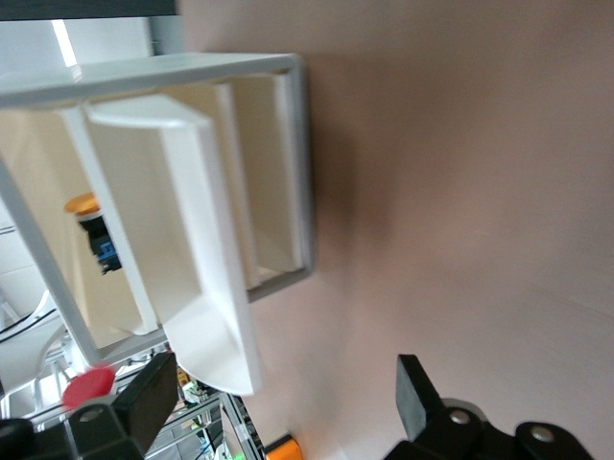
Prompt: Which is the far one, the surface at column 441, row 205 or the surface at column 599, row 129?
Response: The surface at column 441, row 205

Prompt: depth from camera for the surface at column 328, row 393
Response: 0.615 m

Prompt: What's the range from the camera to the surface at column 162, row 331?
Response: 0.433 m

Prompt: What is the distance between the camera and the surface at column 97, row 191?
Response: 0.331 m

Prompt: How much distance separates the camera from the surface at column 318, row 263?
Response: 0.497 m

